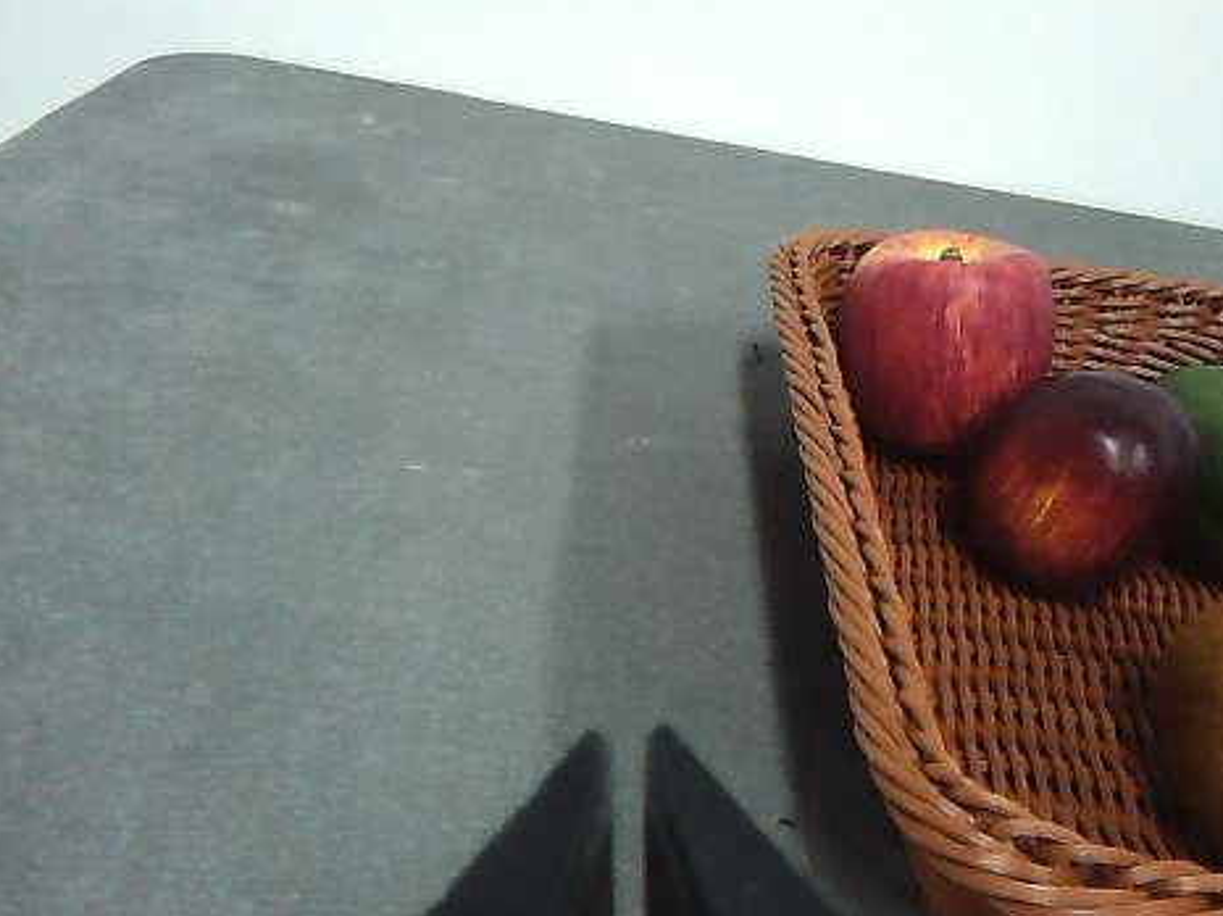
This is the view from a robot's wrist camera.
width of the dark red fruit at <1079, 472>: 2.7 inches
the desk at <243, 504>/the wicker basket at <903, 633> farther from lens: The desk
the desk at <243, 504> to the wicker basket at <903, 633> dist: 7.7 inches
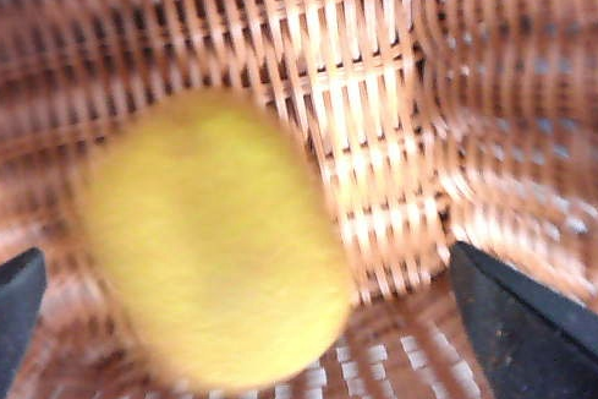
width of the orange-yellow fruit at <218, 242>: 2.1 inches
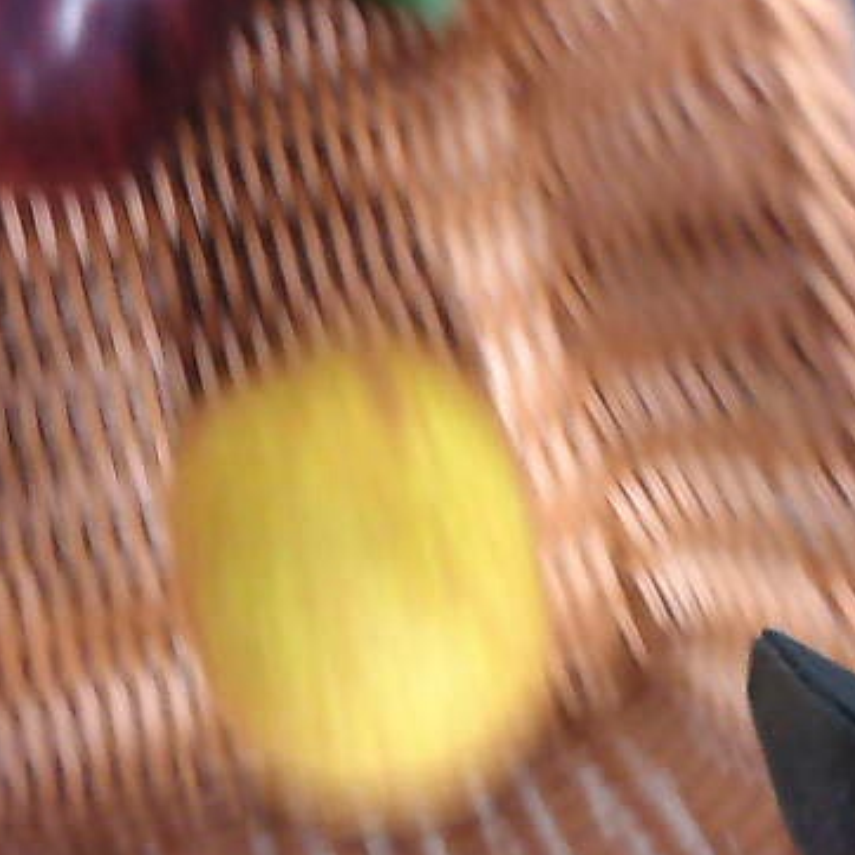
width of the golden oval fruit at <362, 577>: 2.2 inches
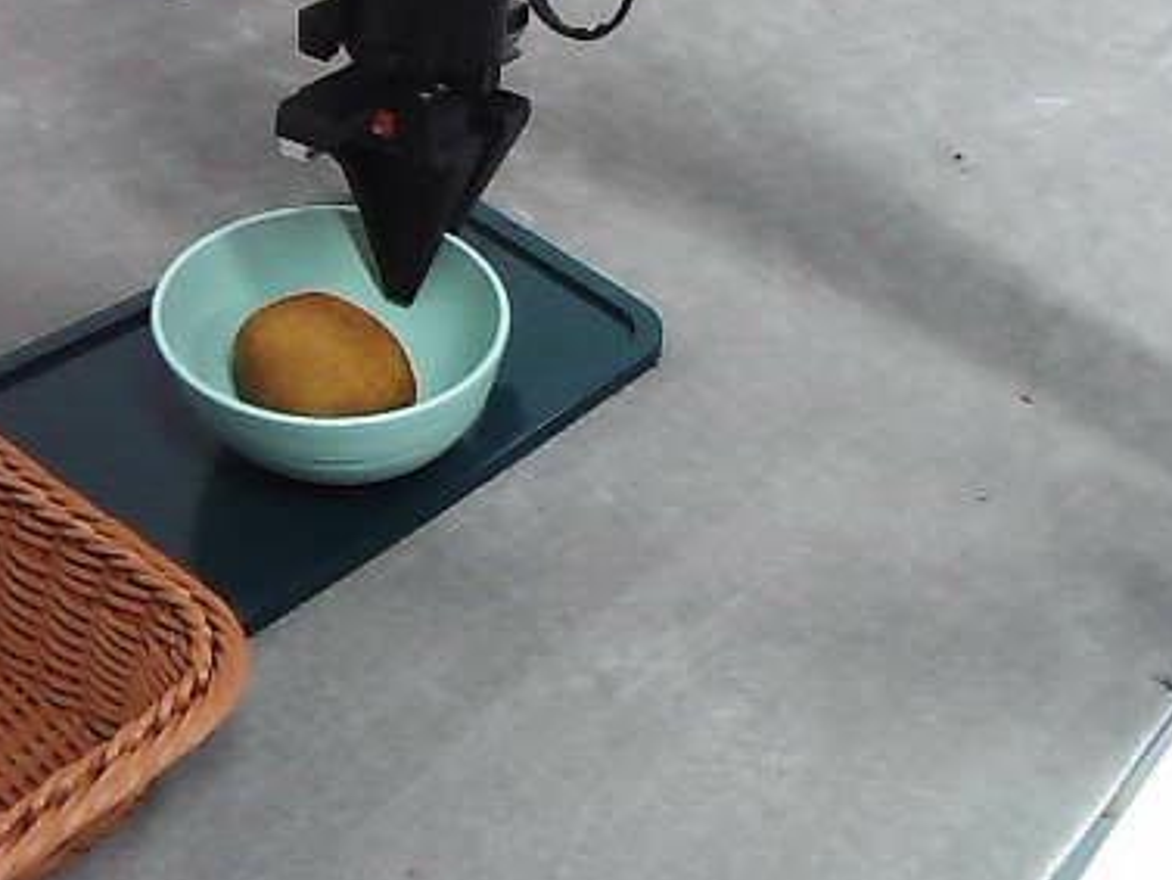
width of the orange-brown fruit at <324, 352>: 2.4 inches
